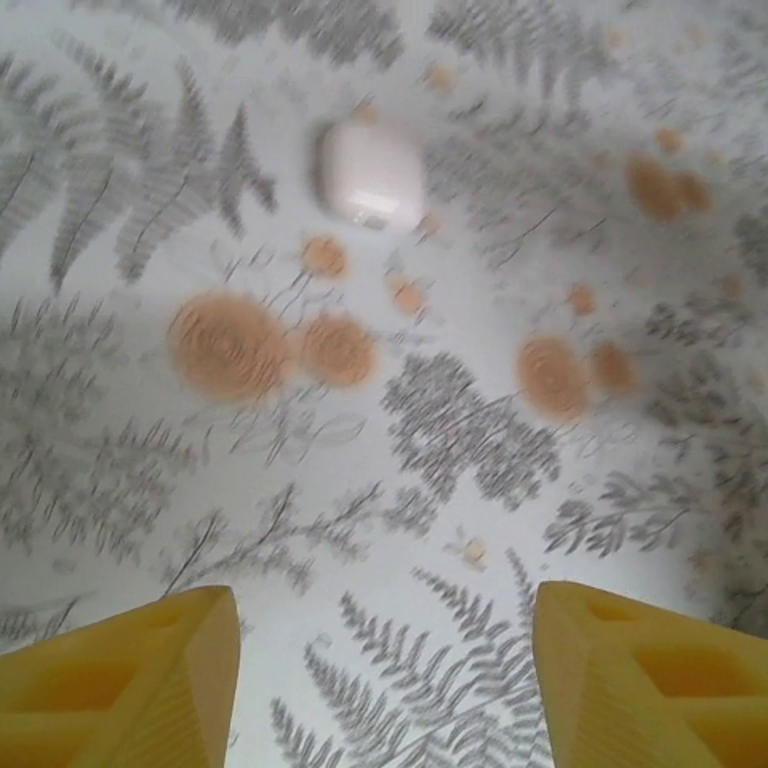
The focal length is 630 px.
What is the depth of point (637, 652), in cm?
6.9
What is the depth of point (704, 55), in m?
0.48
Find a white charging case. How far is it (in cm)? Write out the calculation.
Position in the image: (372, 160)
Opposite edges: (372, 119), (372, 228)
Size in pixels = 228 − 119 = 109 px
True size ≈ 4.5 cm
Depth = focal length × true size ÷ size in pixels = 630 × 4.5 ÷ 109 = 26.0 cm
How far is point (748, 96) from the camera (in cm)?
49.2
